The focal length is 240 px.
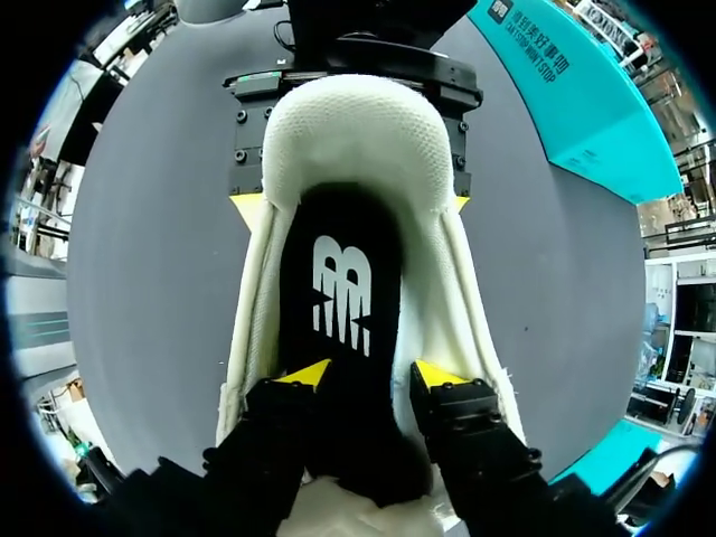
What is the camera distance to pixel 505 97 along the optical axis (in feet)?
0.57

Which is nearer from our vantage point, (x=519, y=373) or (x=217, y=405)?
(x=217, y=405)

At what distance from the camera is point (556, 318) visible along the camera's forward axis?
16.7cm

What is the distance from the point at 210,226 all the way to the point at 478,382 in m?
0.19

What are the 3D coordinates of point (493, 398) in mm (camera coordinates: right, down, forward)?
(43, 44, 68)

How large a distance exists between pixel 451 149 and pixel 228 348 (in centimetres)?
18.6

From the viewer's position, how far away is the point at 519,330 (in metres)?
0.16

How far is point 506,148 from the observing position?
0.554ft

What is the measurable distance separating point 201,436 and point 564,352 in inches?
13.81

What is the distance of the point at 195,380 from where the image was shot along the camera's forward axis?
0.431ft

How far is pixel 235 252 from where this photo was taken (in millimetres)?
141

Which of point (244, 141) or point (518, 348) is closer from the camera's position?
point (244, 141)

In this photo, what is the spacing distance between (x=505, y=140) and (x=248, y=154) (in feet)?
0.69

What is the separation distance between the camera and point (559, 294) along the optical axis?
168mm

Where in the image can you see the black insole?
[341,281]

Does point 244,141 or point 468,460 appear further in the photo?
point 244,141

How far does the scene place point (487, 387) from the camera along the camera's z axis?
0.242 ft

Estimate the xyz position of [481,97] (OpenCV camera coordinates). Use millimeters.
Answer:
(57, -93, 87)
